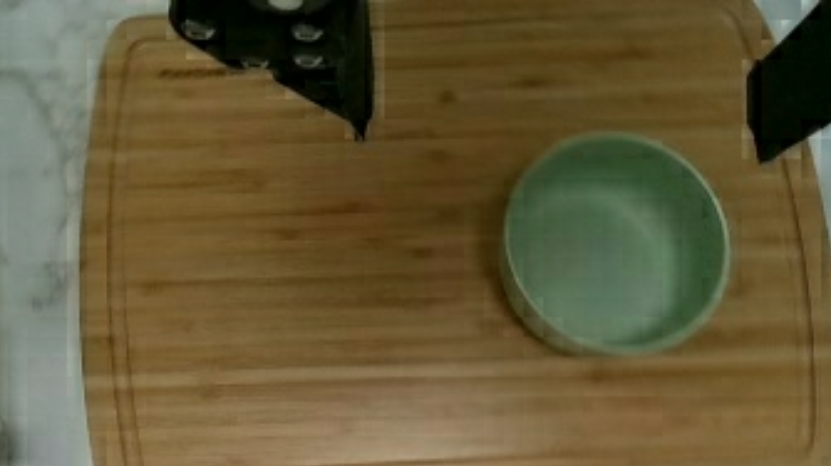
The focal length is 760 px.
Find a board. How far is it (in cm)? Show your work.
Position in the image: (452, 261)
Opposite edges: (83, 270), (826, 232)
Size in pixels = sqrt((826 - 83)**2 + (270 - 232)**2) = 744 px
Physical size ~ 42.7 cm
Depth = focal length * physical size / size in pixels = 760 * 42.7 / 744 = 43.6 cm
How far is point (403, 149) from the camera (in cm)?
44.7
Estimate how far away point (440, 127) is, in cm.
45.1
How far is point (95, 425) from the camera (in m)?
0.405
